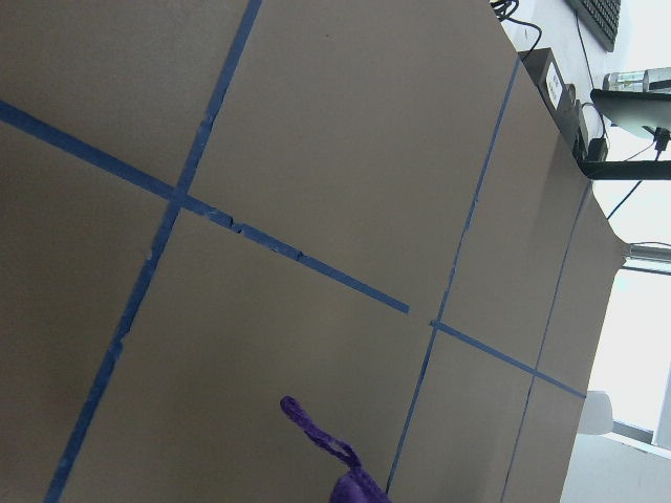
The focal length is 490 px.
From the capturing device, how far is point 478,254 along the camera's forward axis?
0.69 m

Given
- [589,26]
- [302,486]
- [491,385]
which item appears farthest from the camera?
[589,26]

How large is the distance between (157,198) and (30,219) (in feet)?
0.25

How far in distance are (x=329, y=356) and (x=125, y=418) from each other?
0.663 feet

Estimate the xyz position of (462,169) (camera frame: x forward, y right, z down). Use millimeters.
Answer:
(623, 162, -109)

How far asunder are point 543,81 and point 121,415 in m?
0.84

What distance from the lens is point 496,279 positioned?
2.429 ft

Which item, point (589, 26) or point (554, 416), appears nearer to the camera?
point (554, 416)

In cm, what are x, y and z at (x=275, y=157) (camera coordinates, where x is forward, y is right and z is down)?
(39.9, -5.0, -7.9)

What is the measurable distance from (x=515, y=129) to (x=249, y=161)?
49.0 centimetres

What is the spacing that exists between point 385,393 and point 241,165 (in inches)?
12.62

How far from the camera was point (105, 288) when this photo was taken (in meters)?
0.31

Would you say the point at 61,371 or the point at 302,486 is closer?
the point at 61,371

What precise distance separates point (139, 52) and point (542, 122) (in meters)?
0.67

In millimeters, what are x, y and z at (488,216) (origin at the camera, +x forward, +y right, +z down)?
(692, 216, -54)

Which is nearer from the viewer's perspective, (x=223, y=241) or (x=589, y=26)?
(x=223, y=241)

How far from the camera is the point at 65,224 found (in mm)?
290

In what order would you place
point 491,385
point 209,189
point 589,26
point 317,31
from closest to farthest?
point 209,189 < point 317,31 < point 491,385 < point 589,26

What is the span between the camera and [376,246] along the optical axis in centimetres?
51.4

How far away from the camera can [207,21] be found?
33.9 cm

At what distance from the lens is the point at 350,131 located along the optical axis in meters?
0.46

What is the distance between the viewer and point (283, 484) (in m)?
0.46

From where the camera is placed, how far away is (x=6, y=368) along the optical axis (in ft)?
0.91
